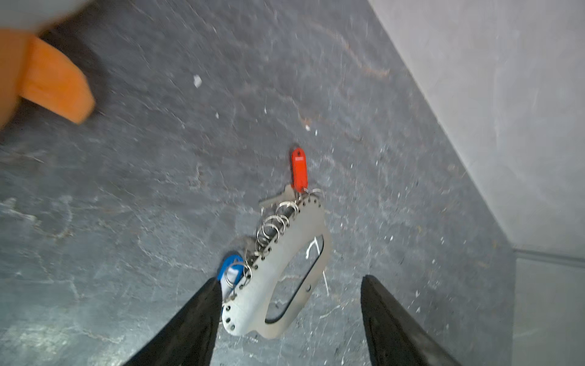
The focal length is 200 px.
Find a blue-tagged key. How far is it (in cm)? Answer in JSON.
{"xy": [232, 269], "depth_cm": 19.3}
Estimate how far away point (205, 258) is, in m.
0.18
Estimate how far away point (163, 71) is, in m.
0.18
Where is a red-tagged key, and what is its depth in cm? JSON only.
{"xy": [299, 169], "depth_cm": 23.9}
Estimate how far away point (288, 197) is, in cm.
23.5
